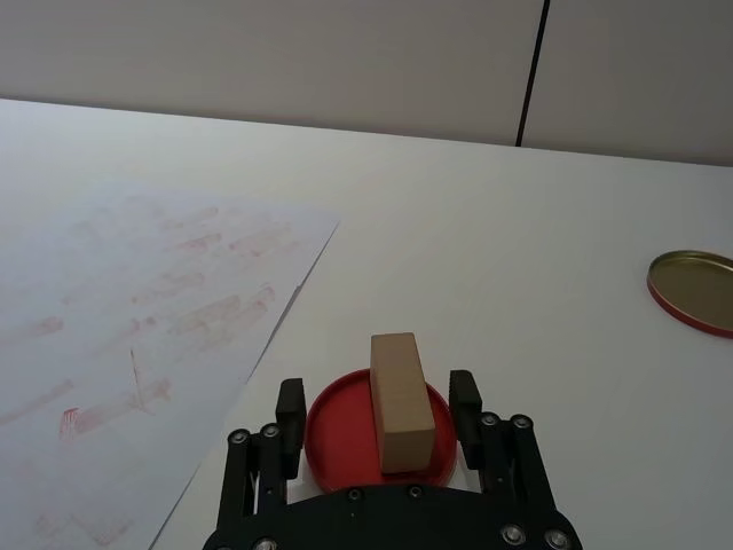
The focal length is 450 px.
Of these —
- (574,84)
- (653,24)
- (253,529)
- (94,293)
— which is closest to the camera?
(253,529)

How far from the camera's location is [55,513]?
0.592ft

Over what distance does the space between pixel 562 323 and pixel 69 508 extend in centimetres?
25.0

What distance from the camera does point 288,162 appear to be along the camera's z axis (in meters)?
0.39

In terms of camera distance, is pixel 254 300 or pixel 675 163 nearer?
pixel 254 300

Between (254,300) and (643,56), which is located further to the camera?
(643,56)

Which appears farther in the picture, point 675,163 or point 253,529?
point 675,163

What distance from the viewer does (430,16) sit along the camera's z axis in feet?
1.16

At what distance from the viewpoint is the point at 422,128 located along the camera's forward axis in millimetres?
416

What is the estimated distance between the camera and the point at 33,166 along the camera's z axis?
15.45 inches

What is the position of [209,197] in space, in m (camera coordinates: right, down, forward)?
(-0.120, -0.060, 0.350)

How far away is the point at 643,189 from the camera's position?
0.34m

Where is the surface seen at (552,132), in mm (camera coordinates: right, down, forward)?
(164, -124, 389)

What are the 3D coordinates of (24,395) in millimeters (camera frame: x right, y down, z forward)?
(-168, 60, 221)

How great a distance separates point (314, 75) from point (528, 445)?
36.6cm

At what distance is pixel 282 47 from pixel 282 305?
25.7 centimetres

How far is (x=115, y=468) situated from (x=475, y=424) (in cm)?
15.5

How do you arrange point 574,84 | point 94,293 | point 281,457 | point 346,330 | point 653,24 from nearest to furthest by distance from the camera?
point 281,457, point 346,330, point 94,293, point 653,24, point 574,84

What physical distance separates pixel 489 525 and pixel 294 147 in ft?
1.18

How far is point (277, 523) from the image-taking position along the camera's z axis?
0.10 m

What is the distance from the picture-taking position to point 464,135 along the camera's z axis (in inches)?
16.18

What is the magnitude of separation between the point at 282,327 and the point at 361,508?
15.5 centimetres

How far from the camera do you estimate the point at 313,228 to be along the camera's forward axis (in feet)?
1.05
